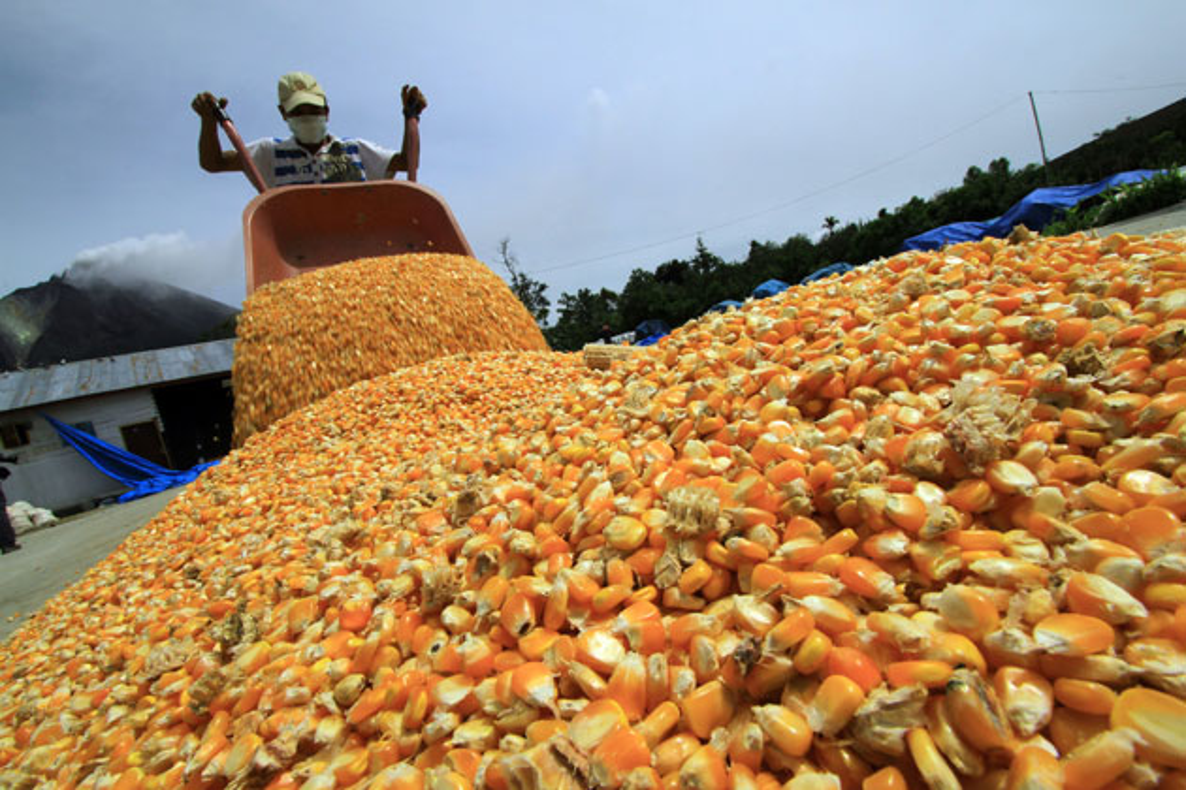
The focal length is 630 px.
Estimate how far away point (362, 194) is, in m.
2.193
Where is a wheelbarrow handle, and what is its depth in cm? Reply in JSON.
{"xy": [240, 149], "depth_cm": 215.7}
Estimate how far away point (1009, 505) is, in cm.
72.7
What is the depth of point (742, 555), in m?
0.727
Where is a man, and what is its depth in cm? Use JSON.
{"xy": [311, 140], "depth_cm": 230.7}
